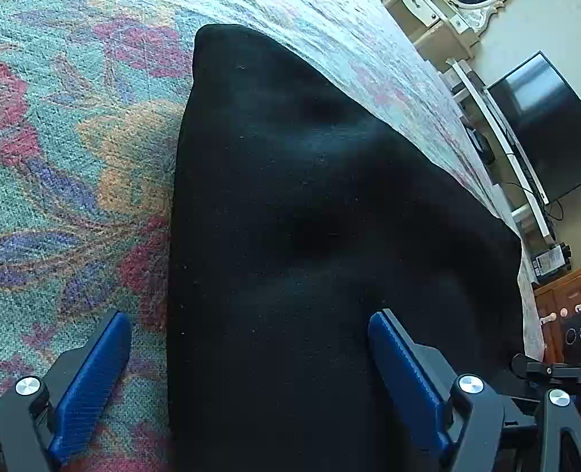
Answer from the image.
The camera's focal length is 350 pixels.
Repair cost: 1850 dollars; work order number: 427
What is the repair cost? The repair cost is 1850 dollars.
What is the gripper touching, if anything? The right finger of the gripper is touching a piece of black fabric.
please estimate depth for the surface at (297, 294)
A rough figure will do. 114 millimetres
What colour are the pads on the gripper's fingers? The pads are blue.
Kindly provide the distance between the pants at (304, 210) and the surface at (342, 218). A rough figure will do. 19 millimetres
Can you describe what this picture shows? A gripper with two blue-padded fingers reaches toward a piece of black cloth lying on a colourful floral-patterned surface, with a dark screen in the background.
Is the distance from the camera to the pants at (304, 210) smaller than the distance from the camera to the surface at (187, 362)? Nope
